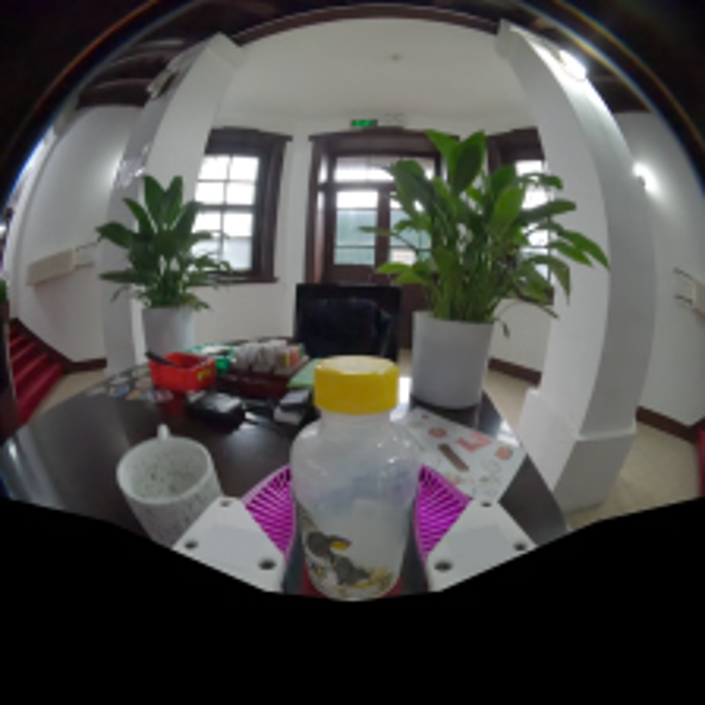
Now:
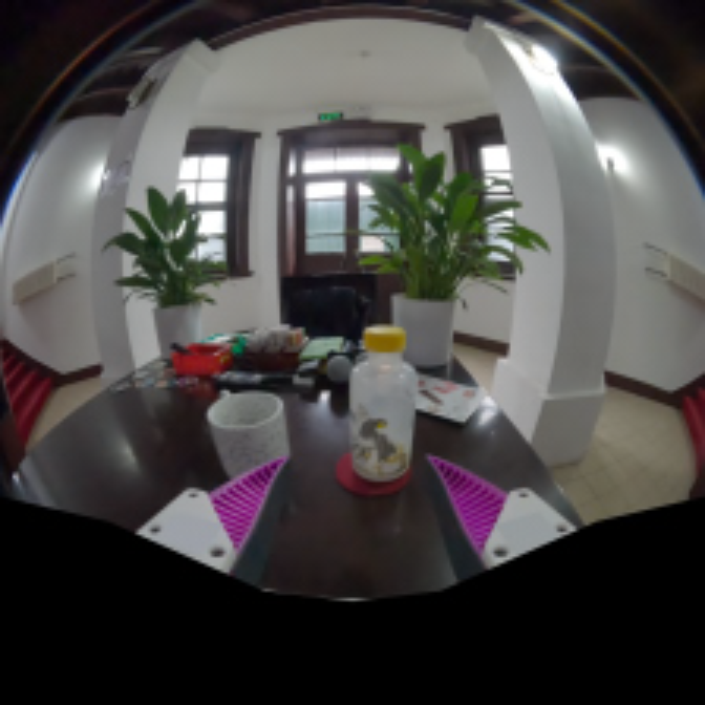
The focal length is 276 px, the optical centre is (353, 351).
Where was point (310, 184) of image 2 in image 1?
[341, 191]
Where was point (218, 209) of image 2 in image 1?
[246, 211]
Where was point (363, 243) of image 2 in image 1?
[393, 257]
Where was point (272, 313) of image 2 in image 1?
[295, 322]
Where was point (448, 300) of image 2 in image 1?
[485, 323]
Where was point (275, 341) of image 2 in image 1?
[264, 360]
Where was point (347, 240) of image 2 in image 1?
[377, 253]
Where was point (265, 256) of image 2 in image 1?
[292, 263]
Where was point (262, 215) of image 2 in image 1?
[291, 221]
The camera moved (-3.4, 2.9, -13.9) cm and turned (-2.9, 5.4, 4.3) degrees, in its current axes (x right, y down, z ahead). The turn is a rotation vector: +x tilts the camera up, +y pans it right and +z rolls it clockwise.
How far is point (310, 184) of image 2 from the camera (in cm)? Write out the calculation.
In image 1: (341, 191)
Lens distortion: too large to triangulate
Depth ≈ 326.4 cm
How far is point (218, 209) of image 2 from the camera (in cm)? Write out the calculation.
In image 1: (246, 211)
Lens distortion: too large to triangulate
Depth ≈ 294.6 cm
